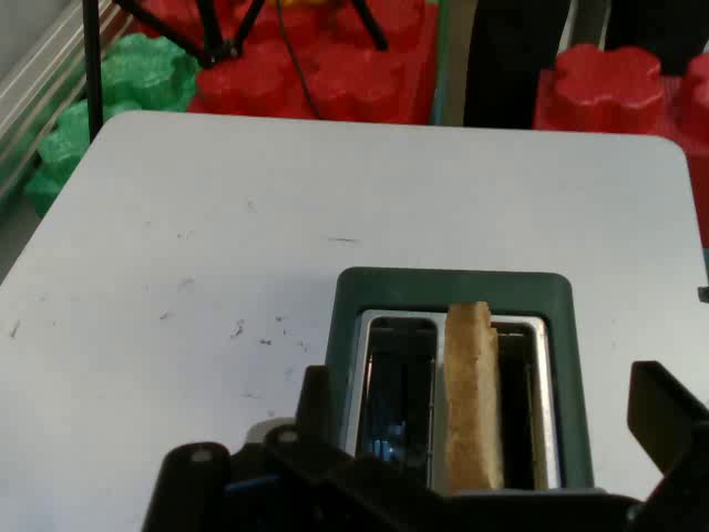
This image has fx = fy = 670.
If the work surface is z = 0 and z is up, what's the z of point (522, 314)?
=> 15.8 centimeters.
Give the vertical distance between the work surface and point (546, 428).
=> 16.0 centimeters.
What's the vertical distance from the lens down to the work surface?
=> 44.3 centimeters.
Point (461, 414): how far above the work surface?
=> 20.8 centimeters.
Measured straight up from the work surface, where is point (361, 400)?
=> 15.6 centimeters.
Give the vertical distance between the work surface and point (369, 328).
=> 15.7 centimeters.
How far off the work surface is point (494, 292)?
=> 16.1 centimeters.
